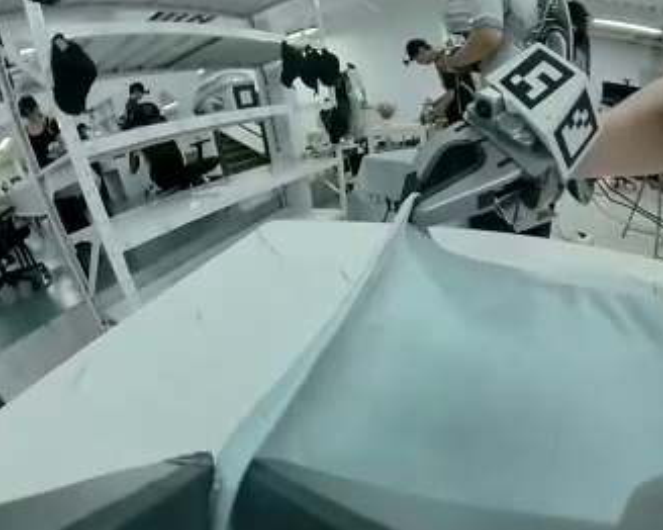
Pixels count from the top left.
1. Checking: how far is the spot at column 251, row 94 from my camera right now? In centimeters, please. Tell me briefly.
Roughly 171 cm.
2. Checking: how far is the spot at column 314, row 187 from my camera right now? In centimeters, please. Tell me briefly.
Roughly 305 cm.
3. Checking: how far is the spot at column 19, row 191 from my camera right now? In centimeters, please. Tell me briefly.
Roughly 126 cm.
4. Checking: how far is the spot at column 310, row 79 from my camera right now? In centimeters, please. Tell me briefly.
Roughly 191 cm.
